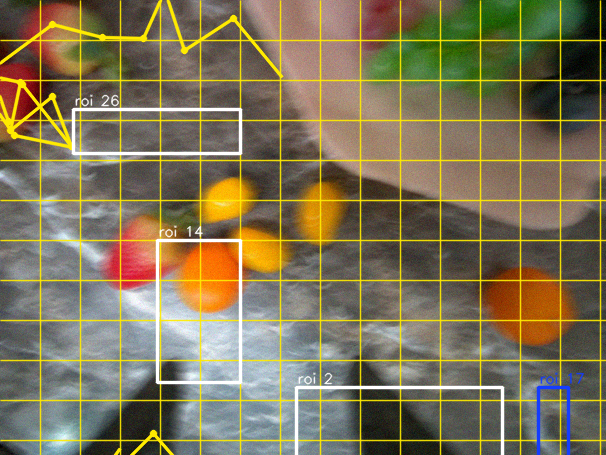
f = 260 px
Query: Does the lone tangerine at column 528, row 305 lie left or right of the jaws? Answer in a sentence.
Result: Relative to the end effector, the lone tangerine at column 528, row 305 falls on the right.
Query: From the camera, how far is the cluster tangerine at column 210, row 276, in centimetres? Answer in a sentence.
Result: The camera depth at the cluster tangerine at column 210, row 276 is 15.9 centimetres.
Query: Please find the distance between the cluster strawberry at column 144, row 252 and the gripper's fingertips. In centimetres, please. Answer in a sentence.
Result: The gap between the jaw tips and the cluster strawberry at column 144, row 252 is about 10.5 centimetres.
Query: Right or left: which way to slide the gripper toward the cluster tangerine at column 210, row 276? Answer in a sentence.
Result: The cluster tangerine at column 210, row 276 lies to the gripper's left.
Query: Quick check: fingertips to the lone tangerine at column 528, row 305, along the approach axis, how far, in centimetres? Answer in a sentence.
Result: The along-axis distance from the fingertips to the lone tangerine at column 528, row 305 works out to 5.1 centimetres.
